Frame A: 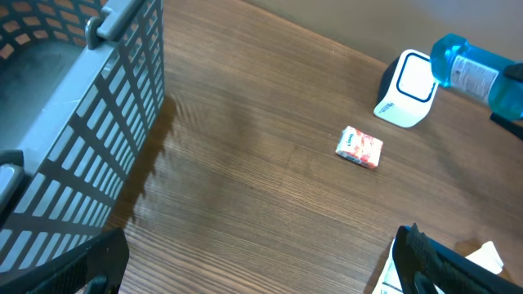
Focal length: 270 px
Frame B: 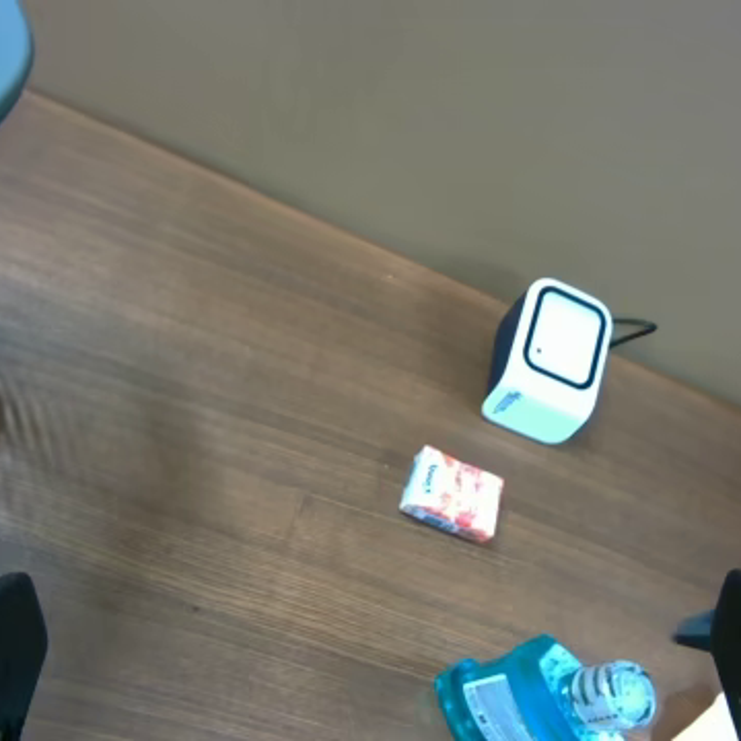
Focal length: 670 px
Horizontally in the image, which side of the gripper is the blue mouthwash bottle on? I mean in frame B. Right
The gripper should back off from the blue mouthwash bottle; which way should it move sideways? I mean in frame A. Left
